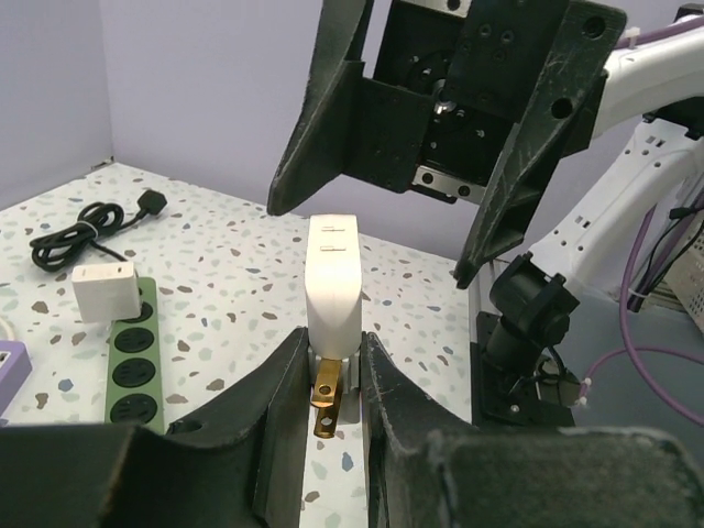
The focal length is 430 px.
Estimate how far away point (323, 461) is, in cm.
40.0
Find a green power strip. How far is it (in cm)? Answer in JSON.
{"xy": [135, 364], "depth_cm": 40.9}
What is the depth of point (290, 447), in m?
0.10
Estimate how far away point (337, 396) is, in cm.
12.1
